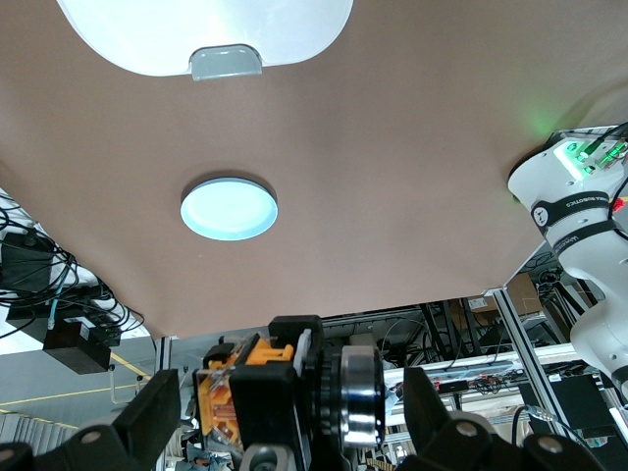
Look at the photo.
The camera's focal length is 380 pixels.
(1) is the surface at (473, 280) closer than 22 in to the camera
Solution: no
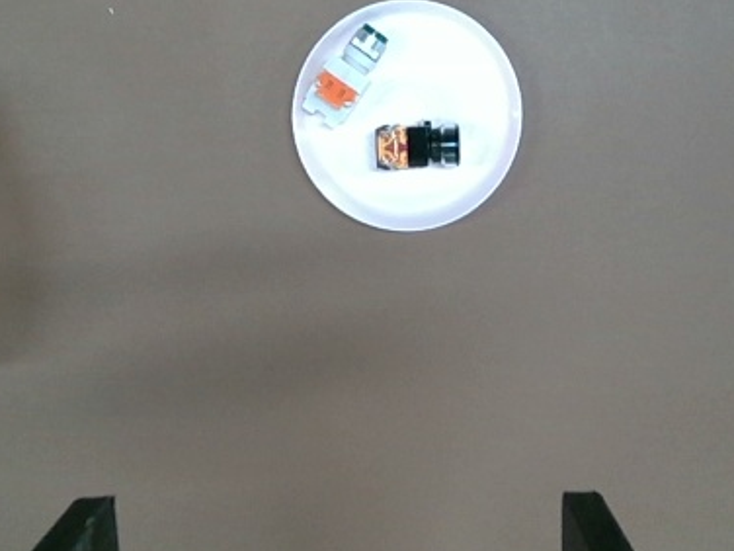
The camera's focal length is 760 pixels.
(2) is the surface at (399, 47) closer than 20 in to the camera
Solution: no
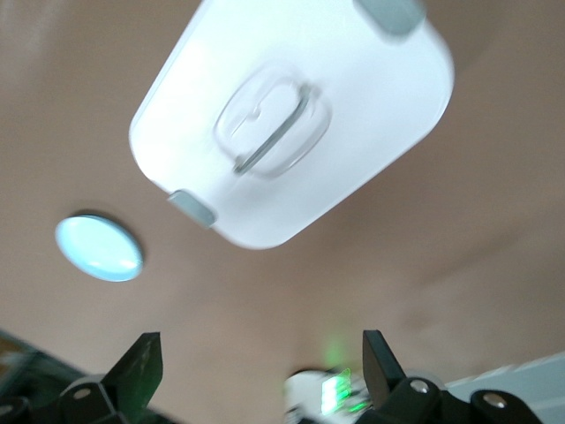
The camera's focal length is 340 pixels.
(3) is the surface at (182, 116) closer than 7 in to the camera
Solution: no
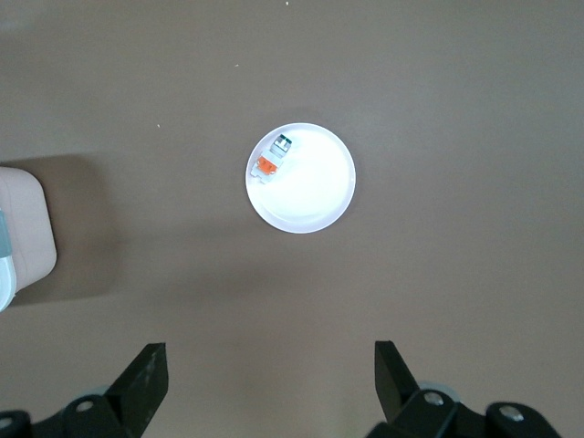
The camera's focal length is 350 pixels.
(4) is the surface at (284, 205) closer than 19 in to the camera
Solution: no
